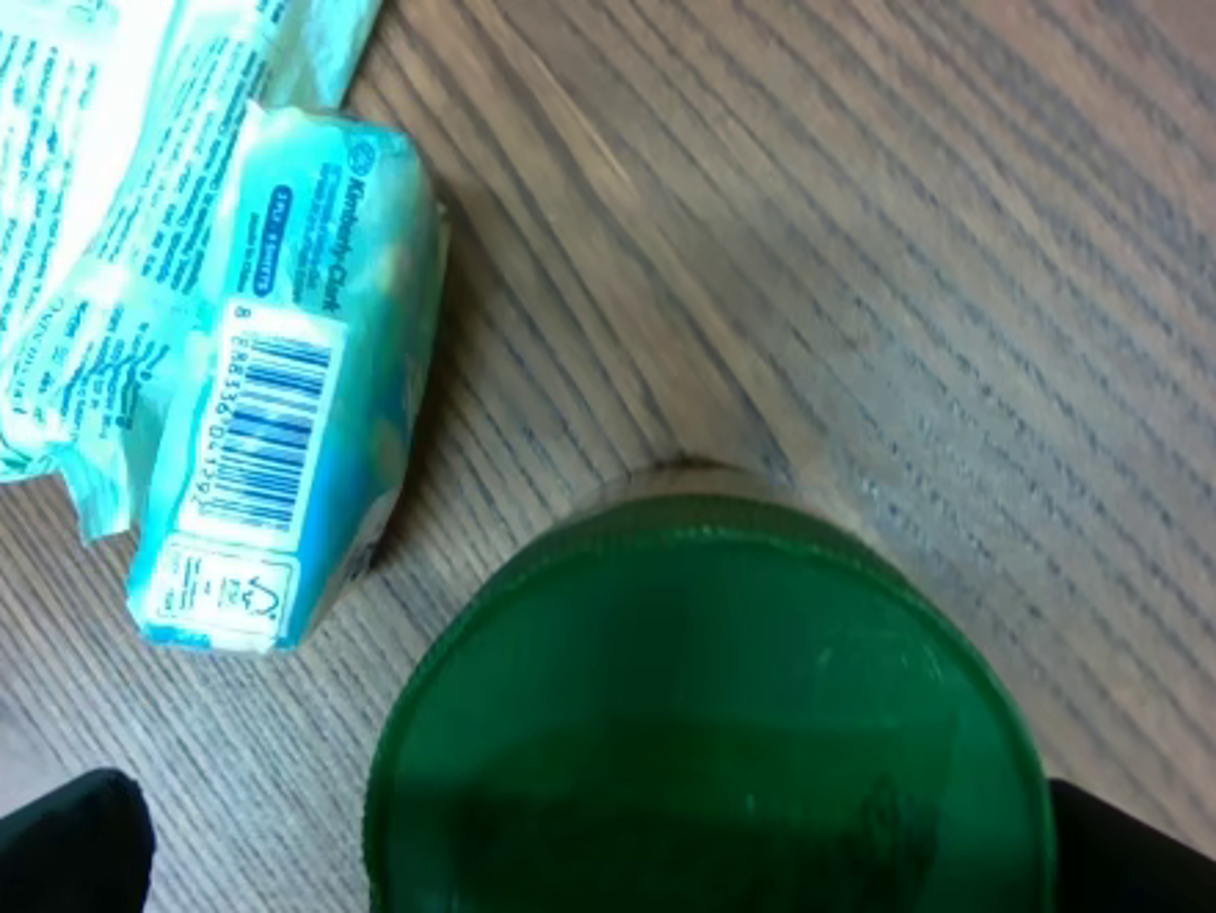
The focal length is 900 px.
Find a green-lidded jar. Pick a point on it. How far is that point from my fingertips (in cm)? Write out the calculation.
Where the fingertips would meet: pixel (583, 821), depth ≈ 9.5 cm
Green-lidded jar: pixel (707, 795), depth ≈ 7.8 cm
Forward = object depth - fingertip depth = 7.8 - 9.5 = -1.7 cm
Right of the fingertips ≈ 1.1 cm
Down from the fingertips ≈ -0.8 cm
Distance = sqrt(forward^2 + right^2 + down^2) = sqrt((-1.7)^2 + 1.1^2 + (-0.8)^2) = 2.2 cm
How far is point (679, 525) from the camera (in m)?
0.080
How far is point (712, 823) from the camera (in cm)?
7.8
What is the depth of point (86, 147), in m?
0.146
